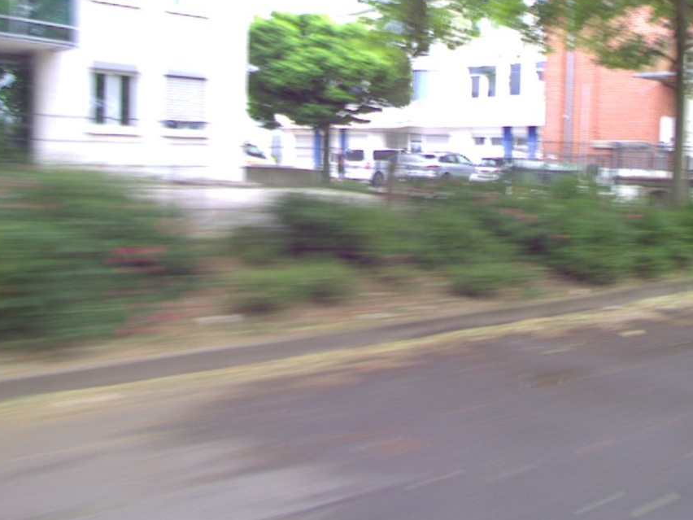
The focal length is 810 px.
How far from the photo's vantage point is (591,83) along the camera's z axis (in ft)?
82.2

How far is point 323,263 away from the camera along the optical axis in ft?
23.6

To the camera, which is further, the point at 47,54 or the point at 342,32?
the point at 342,32

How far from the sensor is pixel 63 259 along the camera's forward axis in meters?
5.29

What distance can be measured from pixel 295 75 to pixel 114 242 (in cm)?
1907

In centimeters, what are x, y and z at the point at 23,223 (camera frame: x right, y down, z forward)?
(-233, -26, 577)

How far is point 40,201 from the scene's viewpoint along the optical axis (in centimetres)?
579

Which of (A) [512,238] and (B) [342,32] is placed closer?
(A) [512,238]

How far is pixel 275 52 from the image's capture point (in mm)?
25168

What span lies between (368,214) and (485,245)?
140 cm

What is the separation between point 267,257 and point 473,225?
7.10 ft

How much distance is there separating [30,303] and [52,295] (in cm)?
14

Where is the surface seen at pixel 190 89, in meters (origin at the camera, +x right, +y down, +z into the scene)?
(-4.34, -4.57, 22.08)

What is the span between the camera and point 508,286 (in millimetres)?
7999

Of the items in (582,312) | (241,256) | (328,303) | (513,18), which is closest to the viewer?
(328,303)

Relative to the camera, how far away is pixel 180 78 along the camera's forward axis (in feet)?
71.7

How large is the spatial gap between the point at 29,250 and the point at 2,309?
1.34 feet

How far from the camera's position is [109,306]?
5778 millimetres

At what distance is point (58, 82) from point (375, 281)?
1473 centimetres

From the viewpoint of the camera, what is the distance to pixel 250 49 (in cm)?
2519

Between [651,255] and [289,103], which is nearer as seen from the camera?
[651,255]

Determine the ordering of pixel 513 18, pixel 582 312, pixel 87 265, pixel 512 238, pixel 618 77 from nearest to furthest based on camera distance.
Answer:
pixel 87 265
pixel 582 312
pixel 512 238
pixel 513 18
pixel 618 77

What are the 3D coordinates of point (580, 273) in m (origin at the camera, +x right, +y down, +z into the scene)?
(2.63, 0.13, 9.17)
